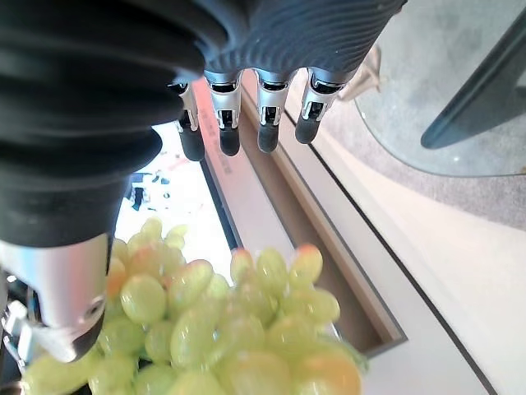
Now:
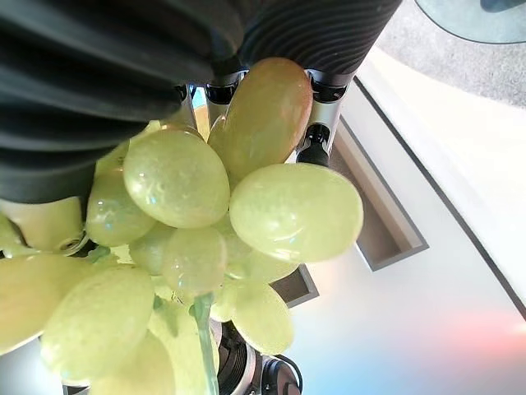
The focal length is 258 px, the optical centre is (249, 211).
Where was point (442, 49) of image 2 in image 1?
[400, 161]
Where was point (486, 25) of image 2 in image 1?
[427, 157]
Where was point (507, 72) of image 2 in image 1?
[455, 184]
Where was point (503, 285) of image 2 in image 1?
[484, 381]
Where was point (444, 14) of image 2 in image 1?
[394, 145]
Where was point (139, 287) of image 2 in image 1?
out of view
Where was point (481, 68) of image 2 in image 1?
[433, 179]
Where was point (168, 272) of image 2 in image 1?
out of view
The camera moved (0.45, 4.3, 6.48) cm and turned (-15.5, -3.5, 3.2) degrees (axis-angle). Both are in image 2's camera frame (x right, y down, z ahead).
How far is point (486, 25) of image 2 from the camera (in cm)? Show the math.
Same point in image 1: (427, 157)
Lens distortion: too large to triangulate
Estimated depth ≈ 51.0 cm
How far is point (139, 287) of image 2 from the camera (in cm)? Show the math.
Same point in image 1: out of view, so can't triangulate
Estimated depth ≈ 7.9 cm
